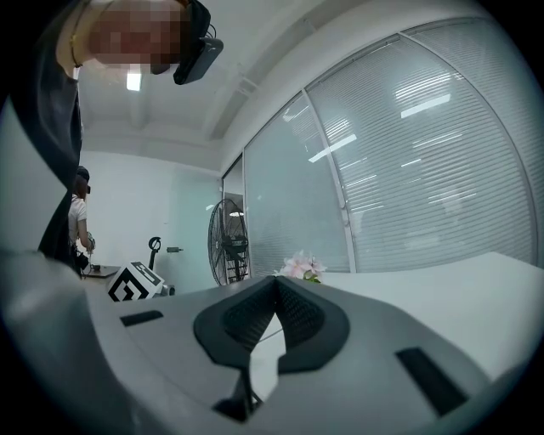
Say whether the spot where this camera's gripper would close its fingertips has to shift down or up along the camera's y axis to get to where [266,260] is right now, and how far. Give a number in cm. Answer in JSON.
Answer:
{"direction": "down", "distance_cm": 38.2}

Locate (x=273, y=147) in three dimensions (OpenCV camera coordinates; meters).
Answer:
(-0.014, -0.695, 1.214)

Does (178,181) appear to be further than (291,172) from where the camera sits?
Yes

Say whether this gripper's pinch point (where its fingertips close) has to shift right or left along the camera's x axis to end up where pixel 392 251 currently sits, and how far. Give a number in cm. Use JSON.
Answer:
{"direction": "right", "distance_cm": 58.1}

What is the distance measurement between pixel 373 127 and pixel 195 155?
2.73 m

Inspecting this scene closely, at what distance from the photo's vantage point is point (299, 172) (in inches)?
37.66

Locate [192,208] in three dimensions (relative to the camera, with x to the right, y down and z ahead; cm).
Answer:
(-137.5, -11.8, 193.6)

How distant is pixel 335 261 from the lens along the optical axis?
0.71 m

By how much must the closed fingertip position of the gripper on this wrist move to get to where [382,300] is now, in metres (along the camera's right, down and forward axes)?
(0.337, 0.208, 0.175)

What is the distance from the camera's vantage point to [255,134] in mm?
1473

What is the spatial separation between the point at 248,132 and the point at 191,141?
146.5 centimetres

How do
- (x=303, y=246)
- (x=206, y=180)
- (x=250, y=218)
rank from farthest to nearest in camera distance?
(x=206, y=180), (x=250, y=218), (x=303, y=246)

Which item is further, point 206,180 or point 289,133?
point 206,180

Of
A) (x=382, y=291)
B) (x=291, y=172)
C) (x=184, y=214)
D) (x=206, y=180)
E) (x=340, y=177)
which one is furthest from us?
(x=206, y=180)

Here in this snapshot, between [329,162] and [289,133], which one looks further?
[289,133]

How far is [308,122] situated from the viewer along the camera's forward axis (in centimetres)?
89.3

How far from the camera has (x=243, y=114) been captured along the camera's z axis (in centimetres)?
186.1

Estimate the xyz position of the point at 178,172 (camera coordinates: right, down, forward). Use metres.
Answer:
(-1.683, -0.753, 1.891)

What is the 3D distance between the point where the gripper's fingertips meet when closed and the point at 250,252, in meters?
1.39

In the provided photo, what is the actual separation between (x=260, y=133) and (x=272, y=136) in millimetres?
281

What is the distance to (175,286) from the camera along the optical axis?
4.923 feet

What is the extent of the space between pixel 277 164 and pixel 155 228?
6.505 feet

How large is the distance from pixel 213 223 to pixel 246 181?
0.67 m

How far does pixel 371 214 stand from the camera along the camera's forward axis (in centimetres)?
57.8

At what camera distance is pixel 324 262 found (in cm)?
76.3

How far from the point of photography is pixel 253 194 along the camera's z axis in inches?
56.09

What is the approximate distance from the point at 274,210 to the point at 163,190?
6.320 feet
